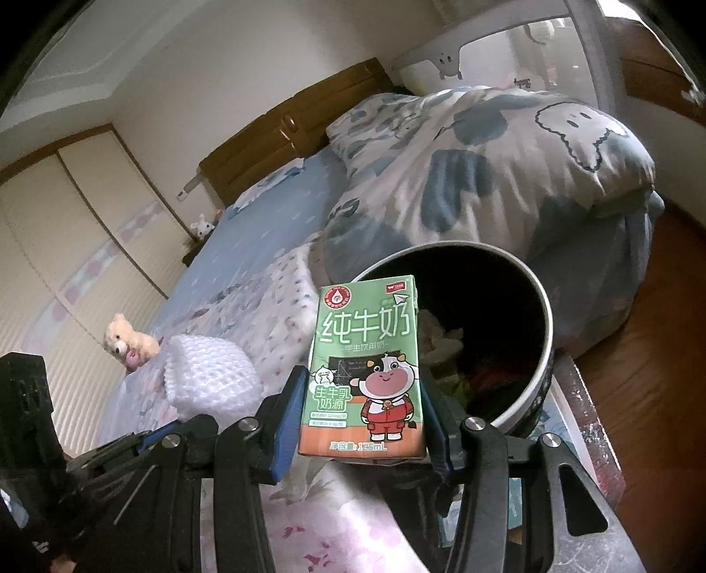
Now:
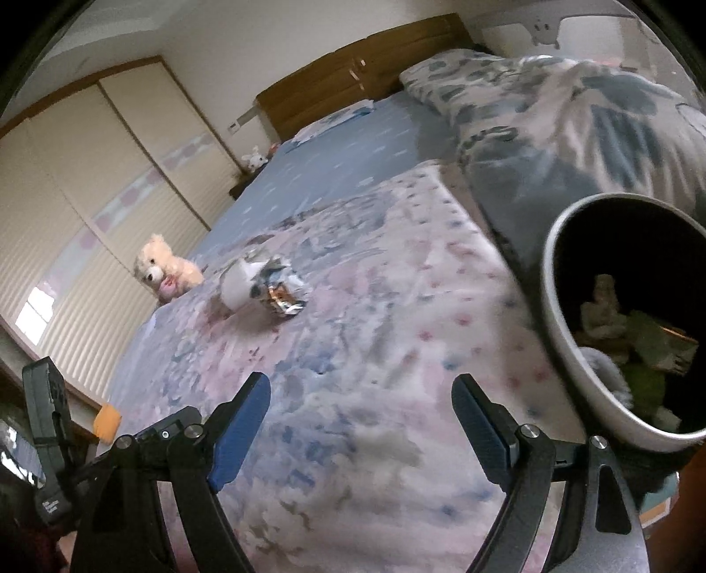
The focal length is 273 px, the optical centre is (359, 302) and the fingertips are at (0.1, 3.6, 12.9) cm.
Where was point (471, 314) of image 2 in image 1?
[281, 368]
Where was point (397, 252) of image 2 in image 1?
[260, 326]
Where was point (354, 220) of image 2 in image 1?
[246, 301]
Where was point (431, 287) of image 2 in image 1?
[269, 351]
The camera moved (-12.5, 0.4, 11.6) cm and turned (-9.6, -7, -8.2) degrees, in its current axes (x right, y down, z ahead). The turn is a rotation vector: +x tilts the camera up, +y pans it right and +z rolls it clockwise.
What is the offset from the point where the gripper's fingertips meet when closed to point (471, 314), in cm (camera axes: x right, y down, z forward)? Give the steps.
Match in image 1: (281, 368)
Lens distortion: too large to triangulate
Depth by eye: about 16.8 cm
Right of the camera: about 7.3 cm
Down from the camera: about 0.8 cm
From the fingertips = (right, down, depth) - fingertips = (7.3, 0.8, 16.8) - (0.1, 3.6, 12.9) = (7.2, -2.8, 3.9) cm
Would closing now pinch that exact spot? no
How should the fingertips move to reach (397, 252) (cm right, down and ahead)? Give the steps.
Match in image 1: (260, 326)
Lens distortion: too large to triangulate
Depth by eye: about 24.8 cm
Right of the camera = (x - centre x) * depth / focal length = (397 - 359) * 24.8 / 273 = 3.5 cm
Down from the camera = (y - centre y) * depth / focal length = (252 - 302) * 24.8 / 273 = -4.5 cm
From the fingertips = (right, down, depth) - fingertips = (3.5, -4.5, 24.8) - (0.1, 3.6, 12.9) = (3.4, -8.1, 11.9) cm
Would closing now pinch that exact spot? no
